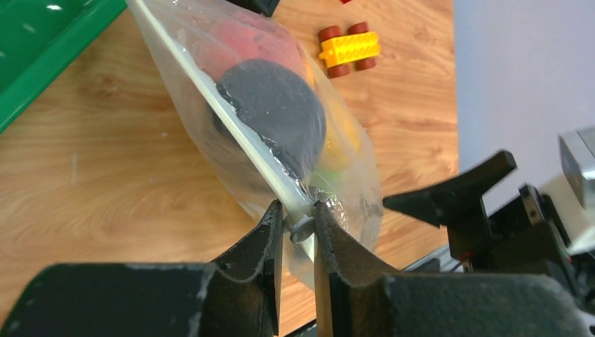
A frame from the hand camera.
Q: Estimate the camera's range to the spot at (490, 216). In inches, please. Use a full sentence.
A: From the lens, the spot at (490, 216) is about 10.9 in away.
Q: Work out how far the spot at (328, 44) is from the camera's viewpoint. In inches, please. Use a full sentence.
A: From the lens, the spot at (328, 44) is about 14.8 in away.
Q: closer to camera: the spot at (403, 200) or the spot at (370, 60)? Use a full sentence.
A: Of the two, the spot at (403, 200) and the spot at (370, 60), the one nearest the camera is the spot at (403, 200).
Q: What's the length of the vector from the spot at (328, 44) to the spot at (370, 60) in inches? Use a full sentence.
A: The real-world distance between the spot at (328, 44) and the spot at (370, 60) is approximately 3.3 in.
